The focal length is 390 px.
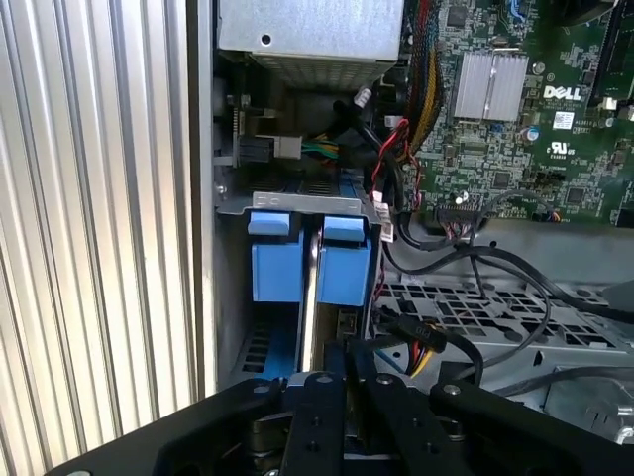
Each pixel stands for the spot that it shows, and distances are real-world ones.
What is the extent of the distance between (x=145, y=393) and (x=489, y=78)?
16.05 inches

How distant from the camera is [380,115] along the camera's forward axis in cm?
27.0

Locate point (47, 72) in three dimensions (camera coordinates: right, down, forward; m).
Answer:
(-0.208, -0.130, 0.298)

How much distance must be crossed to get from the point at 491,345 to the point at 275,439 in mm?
182

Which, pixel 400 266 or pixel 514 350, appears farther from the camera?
pixel 400 266

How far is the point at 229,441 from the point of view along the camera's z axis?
0.323 feet

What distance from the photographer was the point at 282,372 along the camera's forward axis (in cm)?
23.3

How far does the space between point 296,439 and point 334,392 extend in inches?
1.01

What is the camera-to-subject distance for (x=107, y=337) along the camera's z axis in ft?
1.21

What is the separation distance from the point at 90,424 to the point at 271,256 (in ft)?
1.20

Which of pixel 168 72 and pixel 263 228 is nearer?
pixel 263 228

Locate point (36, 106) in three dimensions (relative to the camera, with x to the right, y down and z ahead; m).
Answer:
(-0.222, -0.107, 0.305)

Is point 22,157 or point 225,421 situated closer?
point 225,421

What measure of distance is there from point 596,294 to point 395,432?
32.2 cm

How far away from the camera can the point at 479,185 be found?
292 millimetres

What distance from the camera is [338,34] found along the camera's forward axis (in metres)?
0.13

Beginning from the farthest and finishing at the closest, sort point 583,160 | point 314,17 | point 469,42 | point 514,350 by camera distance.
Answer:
point 583,160
point 469,42
point 514,350
point 314,17

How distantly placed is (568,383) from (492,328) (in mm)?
51

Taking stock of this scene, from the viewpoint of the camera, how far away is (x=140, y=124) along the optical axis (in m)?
0.31

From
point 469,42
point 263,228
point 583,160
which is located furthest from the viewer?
point 583,160

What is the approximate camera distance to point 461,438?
10.1 cm

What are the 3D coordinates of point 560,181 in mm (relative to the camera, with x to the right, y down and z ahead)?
(181, -45, 289)

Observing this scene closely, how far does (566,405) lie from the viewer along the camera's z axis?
0.23 m
